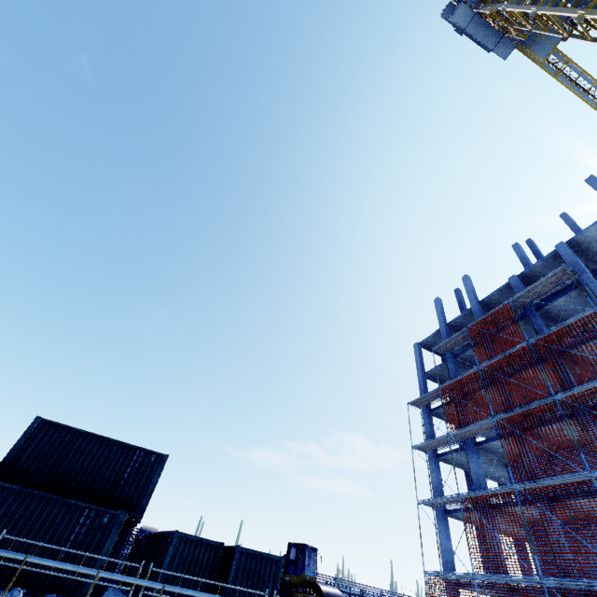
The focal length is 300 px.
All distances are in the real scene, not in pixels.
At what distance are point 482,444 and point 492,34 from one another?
31745 millimetres

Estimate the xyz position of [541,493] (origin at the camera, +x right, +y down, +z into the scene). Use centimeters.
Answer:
(1297, 1043, 1593)

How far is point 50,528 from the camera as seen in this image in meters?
10.7

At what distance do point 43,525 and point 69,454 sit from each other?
2.94 meters

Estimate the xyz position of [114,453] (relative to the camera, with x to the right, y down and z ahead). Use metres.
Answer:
(-8.55, 7.21, 13.86)

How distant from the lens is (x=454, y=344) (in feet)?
89.9

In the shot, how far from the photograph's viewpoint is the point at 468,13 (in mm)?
22859

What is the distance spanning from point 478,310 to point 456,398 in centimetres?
839

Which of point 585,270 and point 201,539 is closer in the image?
point 201,539

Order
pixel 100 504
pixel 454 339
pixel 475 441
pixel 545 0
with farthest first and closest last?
pixel 454 339, pixel 475 441, pixel 545 0, pixel 100 504

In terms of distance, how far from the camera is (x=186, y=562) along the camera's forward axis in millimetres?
13227

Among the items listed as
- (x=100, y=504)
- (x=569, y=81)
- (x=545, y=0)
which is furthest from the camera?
(x=569, y=81)

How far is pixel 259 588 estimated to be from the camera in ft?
44.2

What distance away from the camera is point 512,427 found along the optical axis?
20141mm

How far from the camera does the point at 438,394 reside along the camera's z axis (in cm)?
2641

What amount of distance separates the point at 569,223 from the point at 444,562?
34189mm

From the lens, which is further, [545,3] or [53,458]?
[545,3]

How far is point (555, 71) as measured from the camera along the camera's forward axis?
110 ft

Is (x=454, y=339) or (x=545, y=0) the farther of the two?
(x=454, y=339)

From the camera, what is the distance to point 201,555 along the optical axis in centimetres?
1364

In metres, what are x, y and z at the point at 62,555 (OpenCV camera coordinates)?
(-8.27, 8.99, 10.45)

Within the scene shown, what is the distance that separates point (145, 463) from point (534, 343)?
2387 cm

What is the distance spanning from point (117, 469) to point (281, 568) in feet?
29.5
